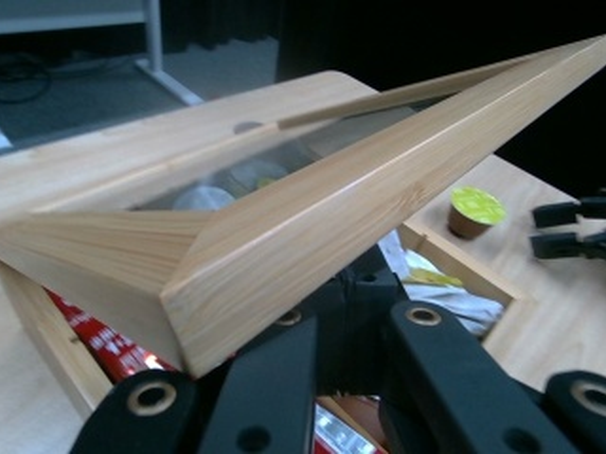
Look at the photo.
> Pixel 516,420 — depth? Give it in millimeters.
Around 50 millimeters.
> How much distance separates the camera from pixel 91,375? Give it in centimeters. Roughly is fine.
Around 18 centimeters.
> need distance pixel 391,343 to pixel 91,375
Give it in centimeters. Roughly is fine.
Around 15 centimeters.
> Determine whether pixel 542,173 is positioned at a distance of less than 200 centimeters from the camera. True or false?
True.
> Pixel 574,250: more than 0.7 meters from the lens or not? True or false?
False.
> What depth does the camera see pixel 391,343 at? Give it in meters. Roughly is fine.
Around 0.07 meters.
